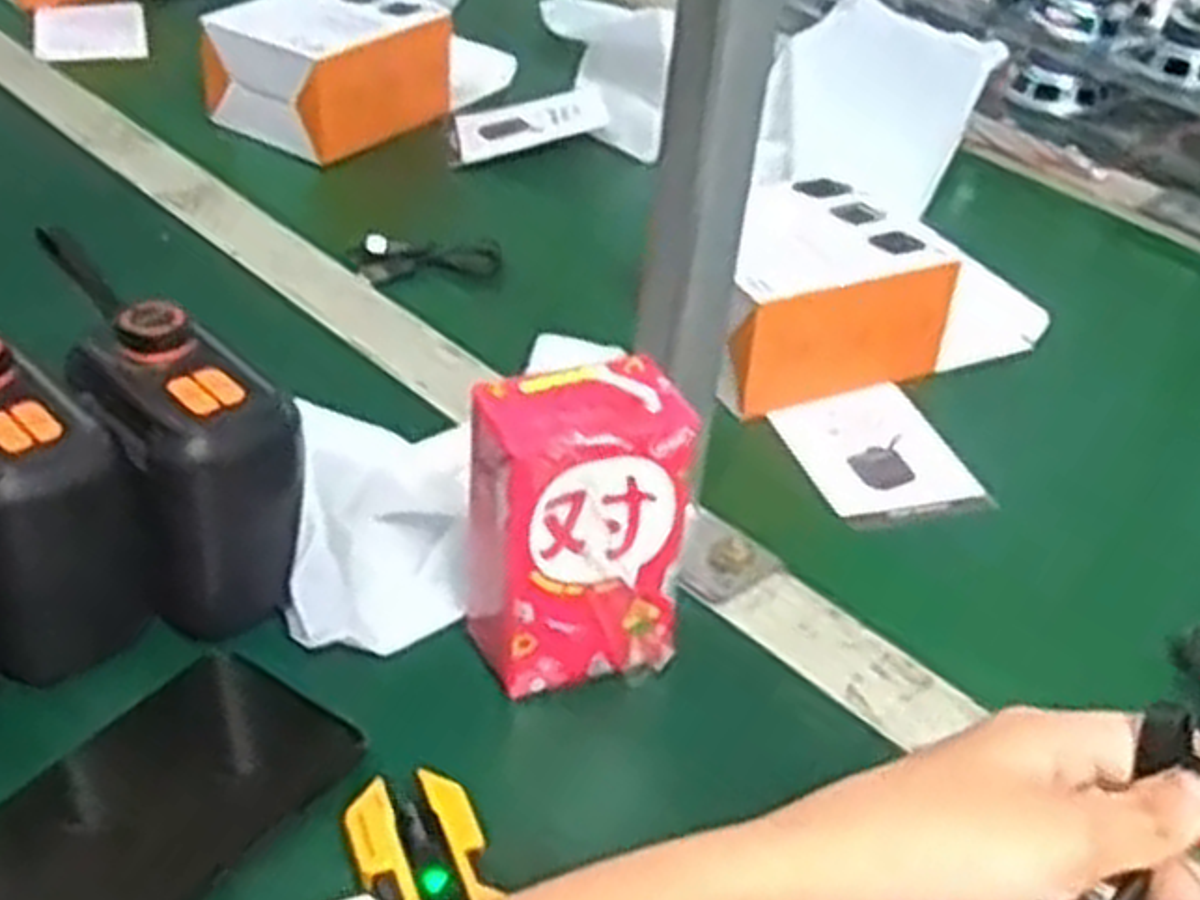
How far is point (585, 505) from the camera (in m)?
0.481
